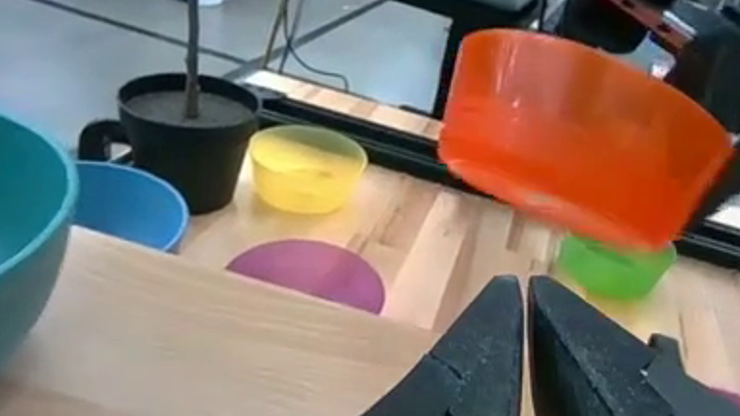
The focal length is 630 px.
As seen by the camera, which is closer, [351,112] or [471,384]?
[471,384]

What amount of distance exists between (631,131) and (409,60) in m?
3.382

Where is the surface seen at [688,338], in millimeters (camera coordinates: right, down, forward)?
(297, 122, 546)

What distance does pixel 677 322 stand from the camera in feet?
1.848

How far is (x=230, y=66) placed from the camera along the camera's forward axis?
3152 millimetres

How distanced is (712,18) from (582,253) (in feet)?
1.201

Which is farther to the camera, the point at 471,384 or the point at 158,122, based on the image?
the point at 158,122

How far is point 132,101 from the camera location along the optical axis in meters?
0.591

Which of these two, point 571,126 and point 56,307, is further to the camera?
point 56,307

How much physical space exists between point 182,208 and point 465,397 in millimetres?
449

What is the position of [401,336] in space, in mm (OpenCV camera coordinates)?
(16, 60, 297)

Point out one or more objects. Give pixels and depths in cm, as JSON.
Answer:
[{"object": "small orange bowl", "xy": [579, 147], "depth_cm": 20.0}]

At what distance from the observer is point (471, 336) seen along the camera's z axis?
0.079 metres

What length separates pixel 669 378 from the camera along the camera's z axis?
2.54 inches

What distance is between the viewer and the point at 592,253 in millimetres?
588

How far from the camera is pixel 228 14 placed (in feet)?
12.307

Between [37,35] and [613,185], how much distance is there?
3.389m

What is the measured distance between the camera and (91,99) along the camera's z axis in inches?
105.02
